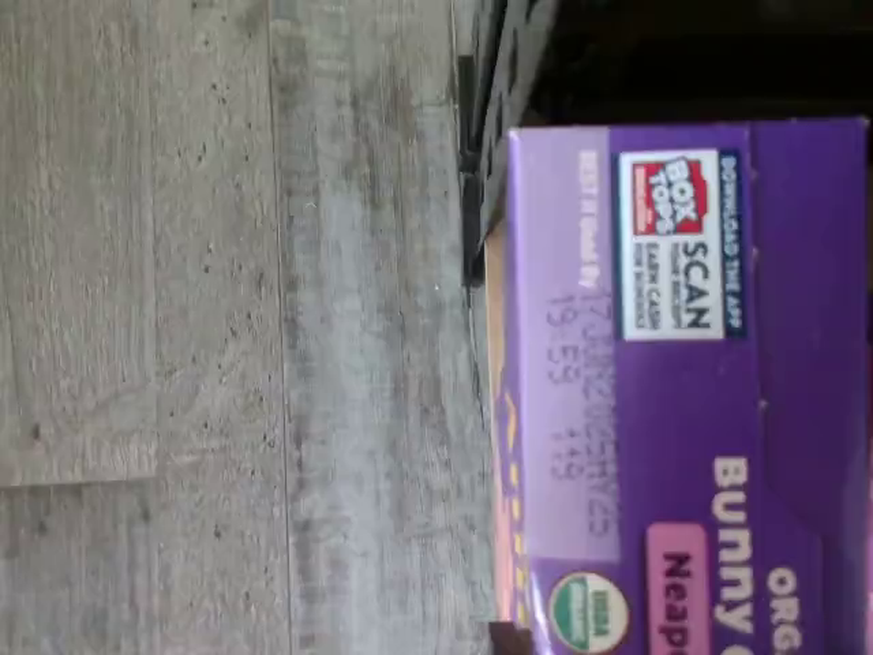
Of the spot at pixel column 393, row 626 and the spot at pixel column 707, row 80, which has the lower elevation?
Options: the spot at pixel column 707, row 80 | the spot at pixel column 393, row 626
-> the spot at pixel column 393, row 626
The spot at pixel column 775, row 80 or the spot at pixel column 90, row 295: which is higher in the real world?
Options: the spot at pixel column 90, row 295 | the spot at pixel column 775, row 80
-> the spot at pixel column 775, row 80
